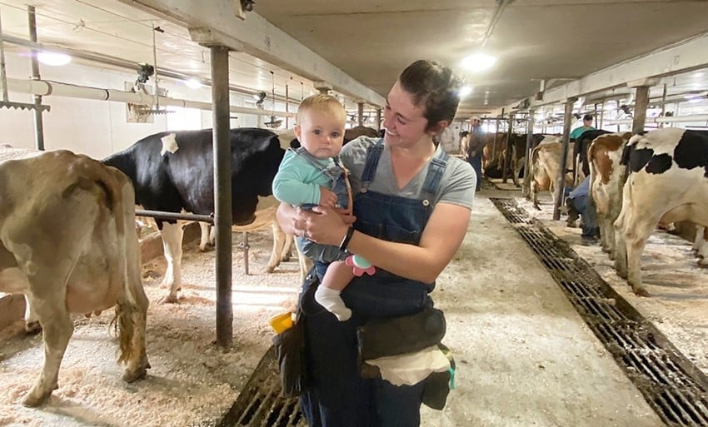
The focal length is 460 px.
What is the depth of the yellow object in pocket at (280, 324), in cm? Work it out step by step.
Edges: (270, 326), (293, 313)
True span ≈ 8.7 cm
Span in the image = √((293 - 270)² + (326 - 313)²) = 26 px
Depth = focal length × true span / span in the image = 460 × 8.7 / 26 = 153.9 cm
